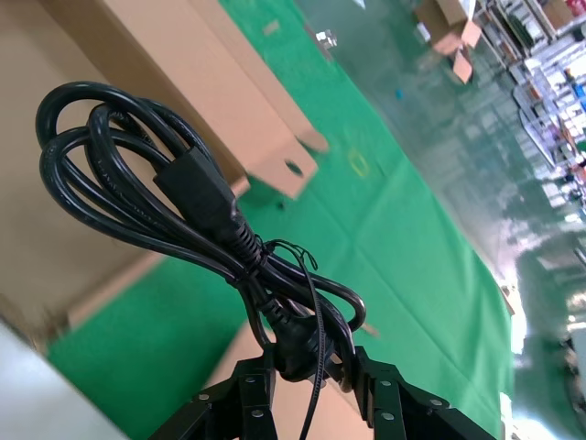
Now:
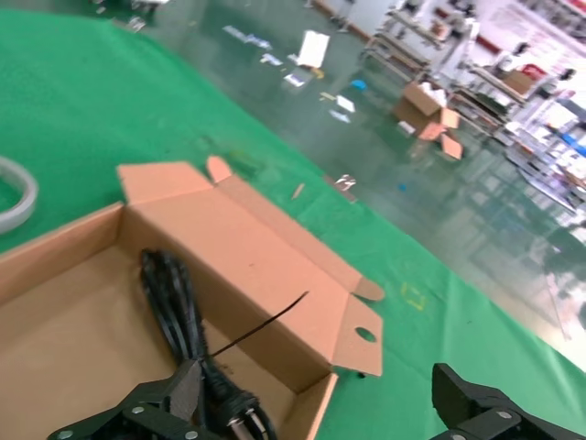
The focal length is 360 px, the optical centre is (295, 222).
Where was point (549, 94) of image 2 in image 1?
[583, 37]
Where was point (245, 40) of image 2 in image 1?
out of view
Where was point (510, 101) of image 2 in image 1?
[541, 34]
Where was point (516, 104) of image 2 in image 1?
[545, 40]
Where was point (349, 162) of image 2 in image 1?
[352, 54]
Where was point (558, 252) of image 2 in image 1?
[523, 201]
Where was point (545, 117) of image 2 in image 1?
[567, 62]
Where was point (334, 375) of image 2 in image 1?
[246, 181]
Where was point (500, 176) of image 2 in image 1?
[499, 114]
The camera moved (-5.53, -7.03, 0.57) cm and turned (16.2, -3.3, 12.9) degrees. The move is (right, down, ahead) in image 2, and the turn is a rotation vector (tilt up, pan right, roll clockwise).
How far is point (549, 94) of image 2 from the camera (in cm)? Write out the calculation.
Same point in image 1: (583, 37)
Lens distortion: small
Without the rotation = (583, 37) rotated by (-16.2, 3.3, -12.9) degrees = (546, 91)
Disparity in x = 546 - 549 = -3 px, too small to triangulate
Depth ≈ 602.3 cm
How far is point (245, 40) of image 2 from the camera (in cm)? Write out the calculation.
Same point in image 1: out of view, so can't triangulate
Depth ≈ 397.2 cm
